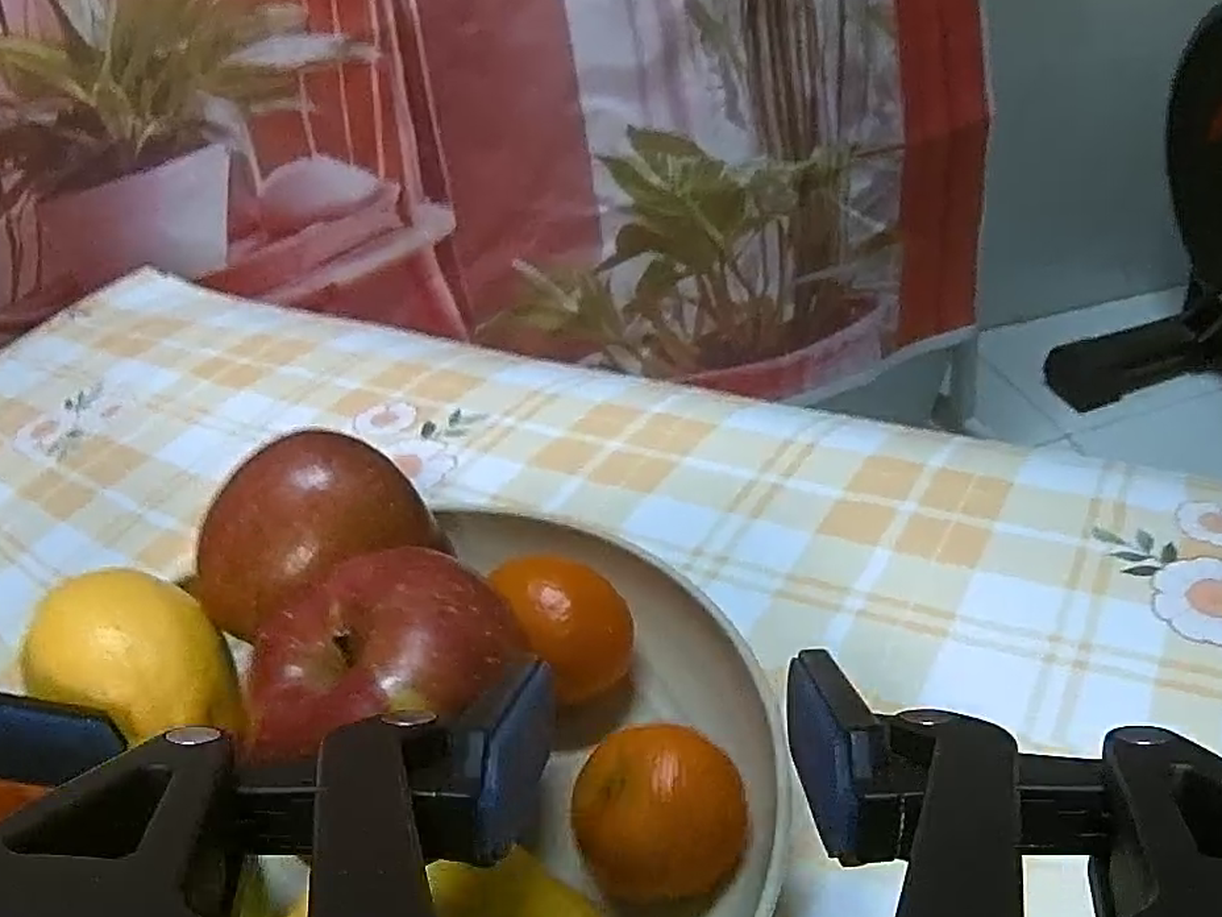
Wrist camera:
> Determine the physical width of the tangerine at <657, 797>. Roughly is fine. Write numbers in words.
three centimetres
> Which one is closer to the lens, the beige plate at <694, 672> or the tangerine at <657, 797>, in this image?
the tangerine
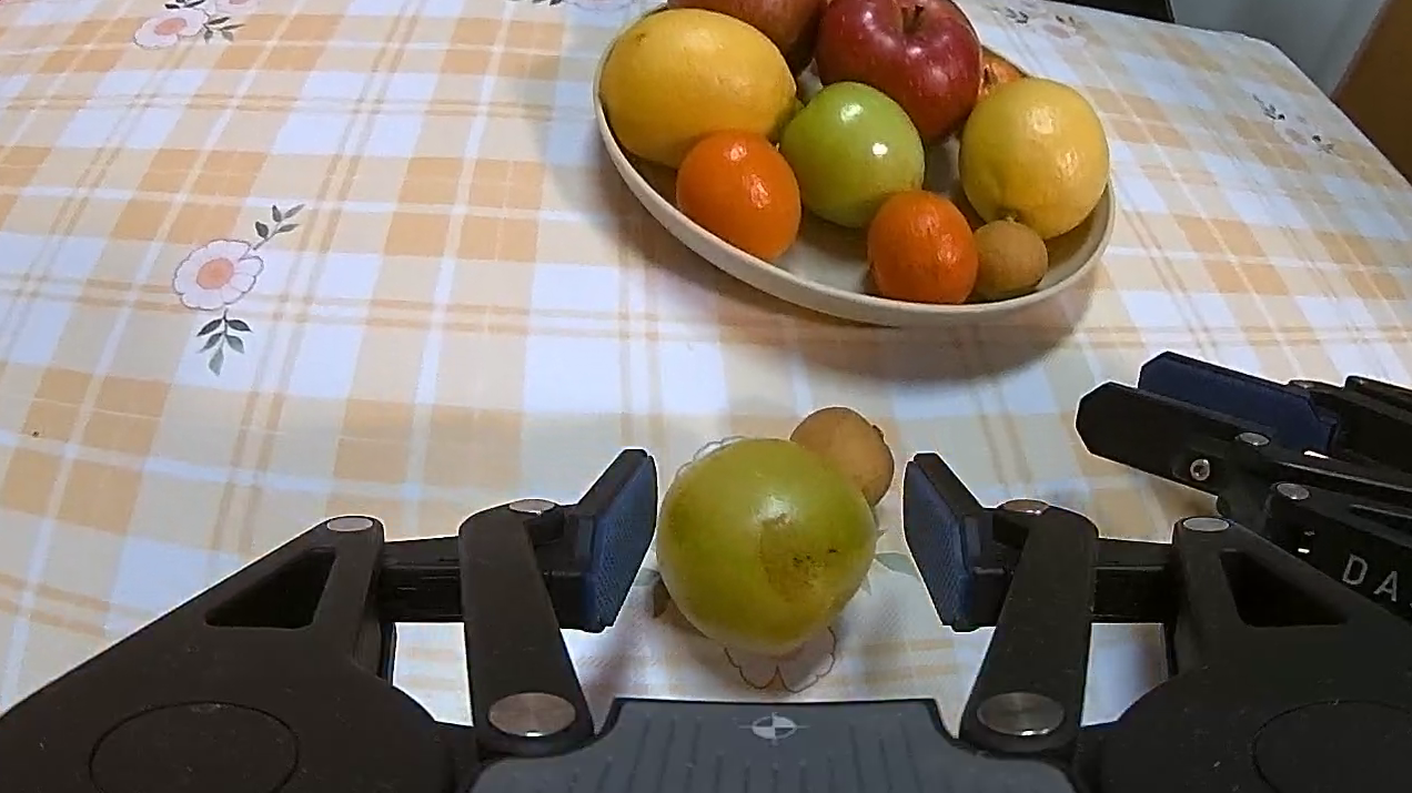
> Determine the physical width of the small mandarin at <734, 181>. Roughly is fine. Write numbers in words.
four centimetres
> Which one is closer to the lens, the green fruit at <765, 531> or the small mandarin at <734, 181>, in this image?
the green fruit
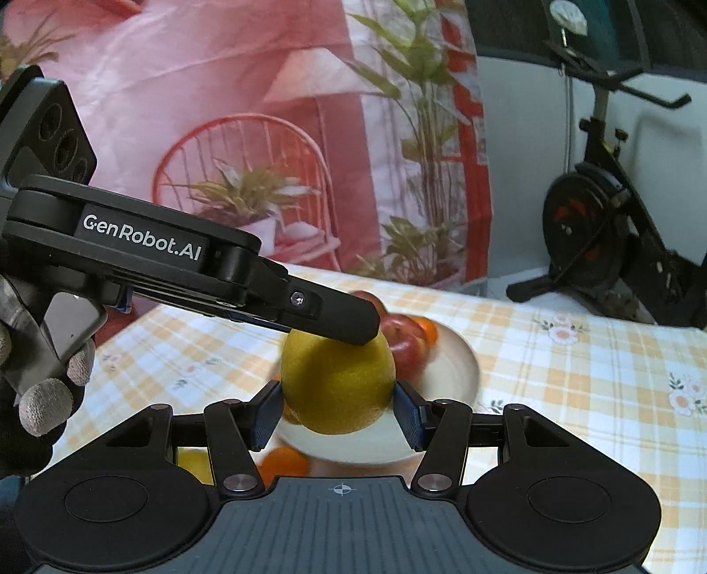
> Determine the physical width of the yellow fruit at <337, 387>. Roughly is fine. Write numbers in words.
five centimetres
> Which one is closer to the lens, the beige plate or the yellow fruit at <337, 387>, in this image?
the yellow fruit
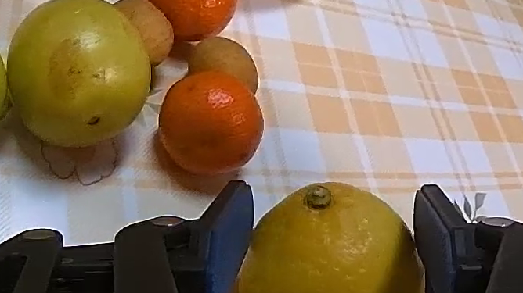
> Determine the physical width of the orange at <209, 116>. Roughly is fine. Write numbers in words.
three centimetres
